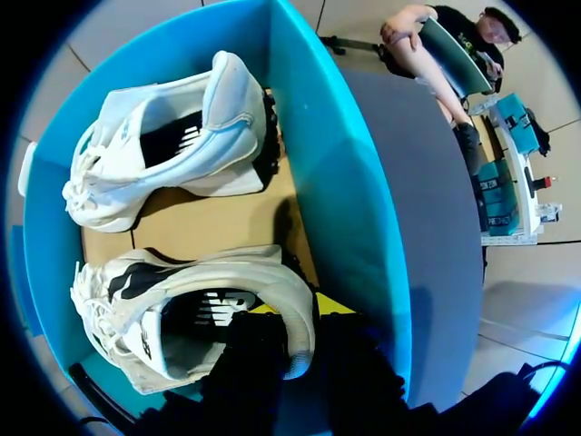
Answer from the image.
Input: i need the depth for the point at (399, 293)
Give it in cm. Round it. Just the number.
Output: 6
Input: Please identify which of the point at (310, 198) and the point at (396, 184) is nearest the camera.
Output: point at (310, 198)
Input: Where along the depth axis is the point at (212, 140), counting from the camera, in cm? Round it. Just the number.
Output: 9
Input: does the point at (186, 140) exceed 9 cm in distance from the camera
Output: Yes.
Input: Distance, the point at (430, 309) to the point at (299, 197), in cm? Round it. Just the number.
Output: 25
